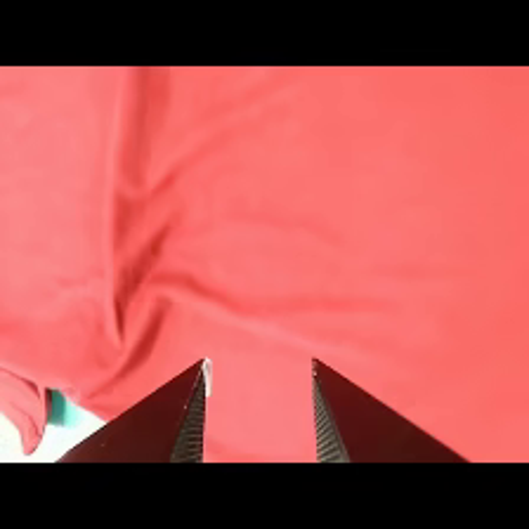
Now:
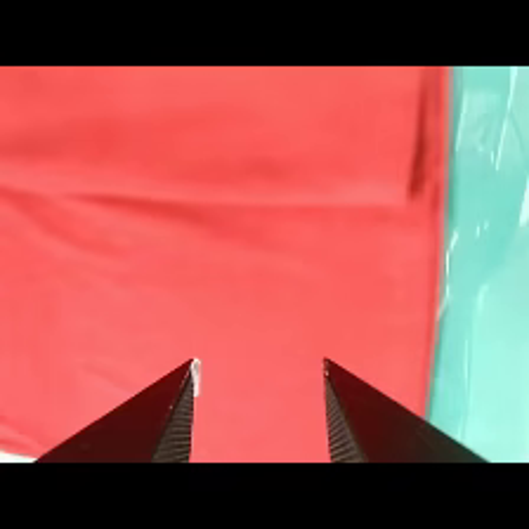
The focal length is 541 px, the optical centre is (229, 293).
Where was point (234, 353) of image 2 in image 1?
hidden
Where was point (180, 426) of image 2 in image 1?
on the gripper
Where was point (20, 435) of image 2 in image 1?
hidden
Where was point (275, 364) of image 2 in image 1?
hidden
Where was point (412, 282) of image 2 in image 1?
out of view
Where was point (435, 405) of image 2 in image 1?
out of view
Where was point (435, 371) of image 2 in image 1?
out of view
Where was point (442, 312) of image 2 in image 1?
out of view
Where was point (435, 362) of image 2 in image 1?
out of view
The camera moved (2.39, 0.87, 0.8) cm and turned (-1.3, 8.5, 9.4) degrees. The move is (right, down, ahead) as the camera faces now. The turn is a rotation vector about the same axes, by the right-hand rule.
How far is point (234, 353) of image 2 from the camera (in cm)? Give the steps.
Same point in image 1: hidden, so can't triangulate
Depth by eye ≈ 33.6 cm
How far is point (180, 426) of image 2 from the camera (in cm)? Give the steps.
Same point in image 1: it moves with the camera, so can't triangulate
Depth by eye ≈ 14.6 cm
